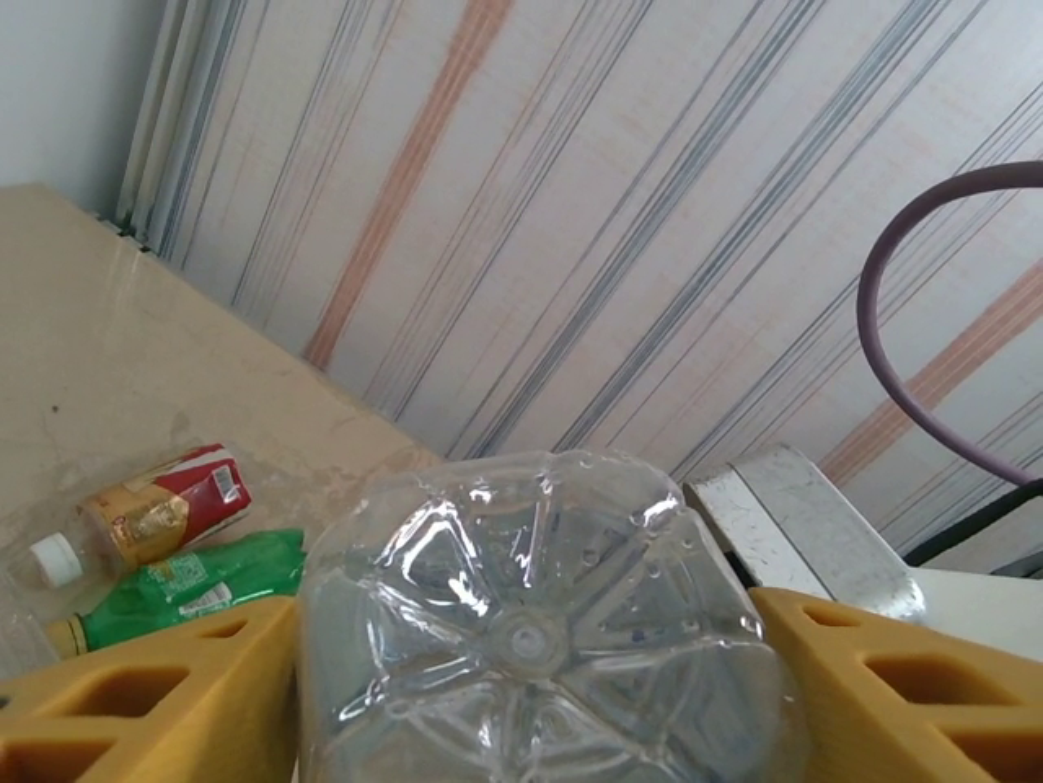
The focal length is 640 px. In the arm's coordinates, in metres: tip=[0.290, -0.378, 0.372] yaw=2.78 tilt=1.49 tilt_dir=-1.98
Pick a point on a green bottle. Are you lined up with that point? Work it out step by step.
Green bottle: at (188, 592)
Spot straight below the gripper: (520, 619)
Gap right in the image ≈ -0.062 m
Gap up in the image ≈ 0.210 m
Image right, in the arm's axes = (cos(yaw), sin(yaw)) = (cos(2.78), sin(2.78)) = (-0.935, 0.354)
Image up, in the arm's axes = (-sin(yaw), cos(yaw)) = (-0.354, -0.935)
Move = gap right × image right + gap up × image up = -0.062 × (-0.935, 0.354) + 0.210 × (-0.354, -0.935) = (-0.016, -0.218) m
Target = tip + move = (0.290, -0.378) + (-0.016, -0.218) = (0.274, -0.596) m
Distance to move = √((-0.016)² + (-0.218)²) = 0.219 m
Lined up (within 0.02 m)? 0.219 ≥ 0.02, so no
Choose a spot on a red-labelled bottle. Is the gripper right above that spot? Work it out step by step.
Red-labelled bottle: at (165, 504)
Spot straight below the gripper: (520, 619)
Gap right in the image ≈ -0.100 m
Gap up in the image ≈ 0.244 m
Image right, in the arm's axes = (cos(yaw), sin(yaw)) = (cos(2.78), sin(2.78)) = (-0.935, 0.354)
Image up, in the arm's axes = (-sin(yaw), cos(yaw)) = (-0.354, -0.935)
Move = gap right × image right + gap up × image up = -0.100 × (-0.935, 0.354) + 0.244 × (-0.354, -0.935) = (0.007, -0.264) m
Target = tip + move = (0.290, -0.378) + (0.007, -0.264) = (0.297, -0.642) m
Distance to move = √(0.007² + (-0.264)²) = 0.264 m
Lined up (within 0.02 m)? 0.264 ≥ 0.02, so no
